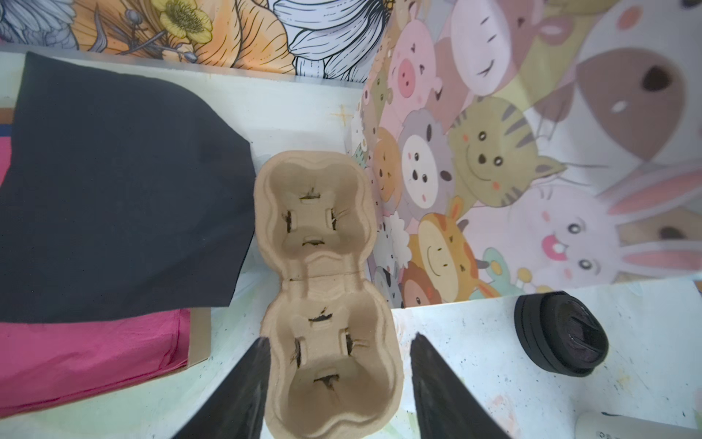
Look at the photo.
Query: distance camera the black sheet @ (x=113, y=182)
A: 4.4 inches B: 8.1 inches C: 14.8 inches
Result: B: 8.1 inches
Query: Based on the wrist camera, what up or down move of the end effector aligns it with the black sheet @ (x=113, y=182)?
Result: 0.6 inches up
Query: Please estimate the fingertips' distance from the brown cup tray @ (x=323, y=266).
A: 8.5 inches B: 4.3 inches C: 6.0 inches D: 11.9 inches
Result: B: 4.3 inches
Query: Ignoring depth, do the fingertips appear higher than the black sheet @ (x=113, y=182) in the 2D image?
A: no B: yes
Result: A: no
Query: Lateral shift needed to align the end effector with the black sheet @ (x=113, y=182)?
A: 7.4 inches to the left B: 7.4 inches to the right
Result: A: 7.4 inches to the left
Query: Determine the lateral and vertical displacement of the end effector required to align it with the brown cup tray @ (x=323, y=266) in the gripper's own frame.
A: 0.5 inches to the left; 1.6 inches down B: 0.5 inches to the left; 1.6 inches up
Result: A: 0.5 inches to the left; 1.6 inches down
